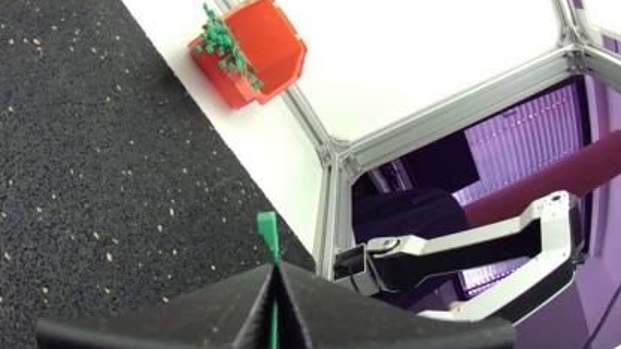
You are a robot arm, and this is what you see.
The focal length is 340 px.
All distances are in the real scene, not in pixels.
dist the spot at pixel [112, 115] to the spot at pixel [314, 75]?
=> 570 mm
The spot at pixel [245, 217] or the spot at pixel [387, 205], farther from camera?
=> The spot at pixel [387, 205]
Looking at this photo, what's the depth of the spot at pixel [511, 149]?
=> 2589 mm
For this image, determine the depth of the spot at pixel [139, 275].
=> 242 mm
